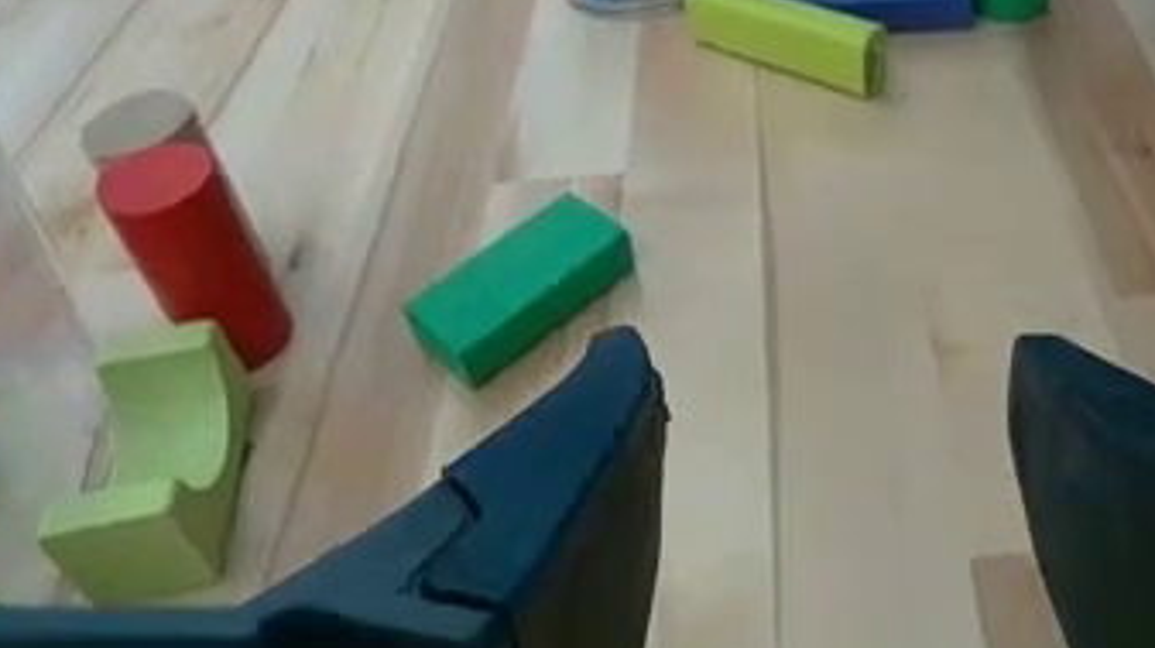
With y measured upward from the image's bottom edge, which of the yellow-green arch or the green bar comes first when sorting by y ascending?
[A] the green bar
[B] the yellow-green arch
[B] the yellow-green arch

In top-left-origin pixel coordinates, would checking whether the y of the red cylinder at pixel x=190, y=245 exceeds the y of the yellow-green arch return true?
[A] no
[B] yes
[A] no

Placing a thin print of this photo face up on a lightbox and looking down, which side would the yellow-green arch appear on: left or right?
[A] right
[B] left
[B] left

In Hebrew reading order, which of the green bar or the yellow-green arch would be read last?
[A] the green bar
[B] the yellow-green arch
[B] the yellow-green arch

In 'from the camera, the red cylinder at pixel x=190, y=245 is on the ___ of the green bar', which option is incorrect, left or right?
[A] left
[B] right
[B] right

